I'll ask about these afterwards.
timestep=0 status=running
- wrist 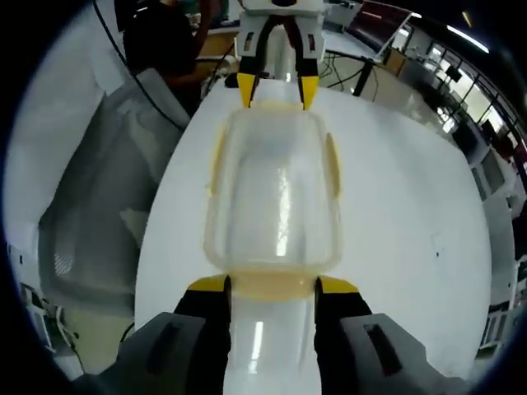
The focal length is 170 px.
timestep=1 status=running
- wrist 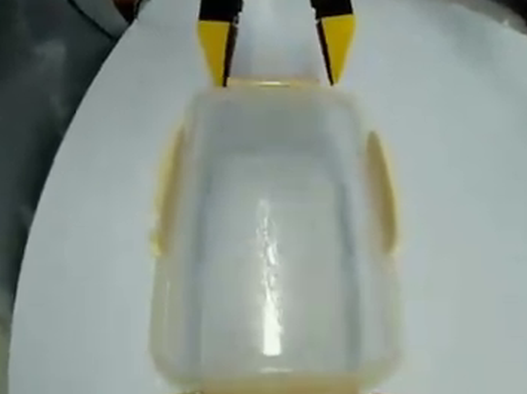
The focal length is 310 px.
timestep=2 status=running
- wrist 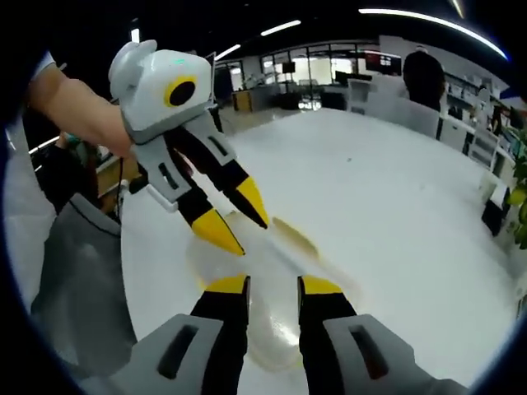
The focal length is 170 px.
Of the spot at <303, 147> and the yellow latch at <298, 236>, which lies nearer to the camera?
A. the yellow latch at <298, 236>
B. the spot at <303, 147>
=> A.
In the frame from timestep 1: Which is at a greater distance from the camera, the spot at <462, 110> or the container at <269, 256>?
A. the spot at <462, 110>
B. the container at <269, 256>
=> A.
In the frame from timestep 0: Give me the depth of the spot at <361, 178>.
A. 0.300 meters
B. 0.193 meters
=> A.
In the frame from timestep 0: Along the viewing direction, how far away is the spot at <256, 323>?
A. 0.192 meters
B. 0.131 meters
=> A.
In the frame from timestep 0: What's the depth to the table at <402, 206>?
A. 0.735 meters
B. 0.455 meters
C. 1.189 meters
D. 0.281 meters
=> D.
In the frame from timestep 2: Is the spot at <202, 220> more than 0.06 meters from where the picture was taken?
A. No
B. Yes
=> B.
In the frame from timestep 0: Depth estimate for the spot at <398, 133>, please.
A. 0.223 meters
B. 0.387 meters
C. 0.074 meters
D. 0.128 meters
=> B.
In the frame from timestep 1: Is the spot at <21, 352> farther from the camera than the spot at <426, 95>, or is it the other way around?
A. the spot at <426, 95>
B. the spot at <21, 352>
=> A.
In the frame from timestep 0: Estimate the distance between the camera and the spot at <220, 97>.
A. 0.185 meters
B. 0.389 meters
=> B.
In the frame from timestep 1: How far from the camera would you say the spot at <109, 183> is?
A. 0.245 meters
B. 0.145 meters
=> A.
